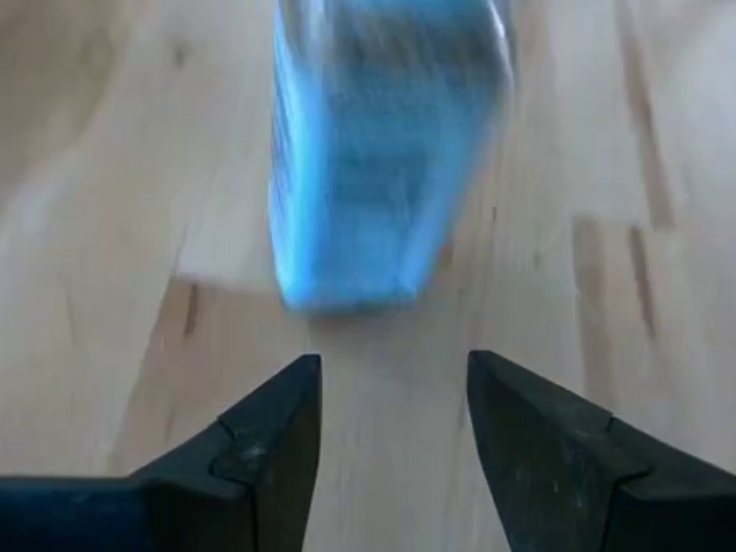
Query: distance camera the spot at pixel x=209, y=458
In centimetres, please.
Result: 6.1 centimetres.
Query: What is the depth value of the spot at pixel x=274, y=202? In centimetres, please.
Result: 16.8 centimetres.
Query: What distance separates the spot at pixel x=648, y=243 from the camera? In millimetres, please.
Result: 200 millimetres.
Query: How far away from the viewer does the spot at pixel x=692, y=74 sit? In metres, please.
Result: 0.256 metres.
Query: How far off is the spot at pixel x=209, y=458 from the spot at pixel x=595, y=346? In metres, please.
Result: 0.146 metres.
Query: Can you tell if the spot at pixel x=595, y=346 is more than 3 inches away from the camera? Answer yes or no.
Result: Yes.
